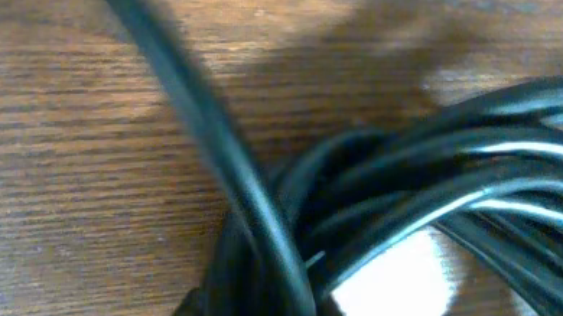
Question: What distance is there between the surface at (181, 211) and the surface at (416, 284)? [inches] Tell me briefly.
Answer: Roughly 2.3in.

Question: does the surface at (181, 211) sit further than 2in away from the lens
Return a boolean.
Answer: True

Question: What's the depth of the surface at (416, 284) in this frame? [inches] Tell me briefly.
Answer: Maybe 4.5in.

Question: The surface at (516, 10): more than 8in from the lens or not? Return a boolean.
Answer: False

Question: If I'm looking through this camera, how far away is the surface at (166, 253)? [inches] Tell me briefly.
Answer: Roughly 3.7in.

